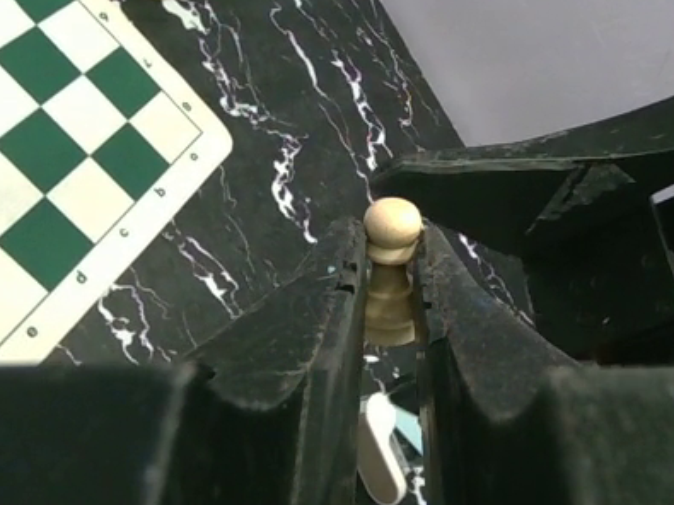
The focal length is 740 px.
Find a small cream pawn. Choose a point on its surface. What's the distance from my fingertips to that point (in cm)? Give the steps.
Where the fingertips would meet: pixel (387, 240), depth: about 14.9 cm
Small cream pawn: pixel (389, 220), depth: about 13.9 cm
Forward = object depth - fingertip depth = 13.9 - 14.9 = -1.0 cm
Right of the fingertips: about 0.1 cm
Down from the fingertips: about -0.5 cm
Straight-line distance = sqrt(forward^2 + right^2 + down^2) = sqrt((-1.0)^2 + 0.1^2 + (-0.5)^2) = 1.1 cm
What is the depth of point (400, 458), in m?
0.464
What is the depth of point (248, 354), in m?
0.082
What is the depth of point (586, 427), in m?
0.033
